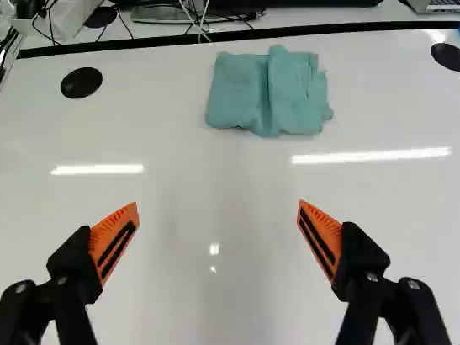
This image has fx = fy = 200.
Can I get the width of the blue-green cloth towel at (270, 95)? 229 millimetres
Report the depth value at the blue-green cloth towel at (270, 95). 374 millimetres
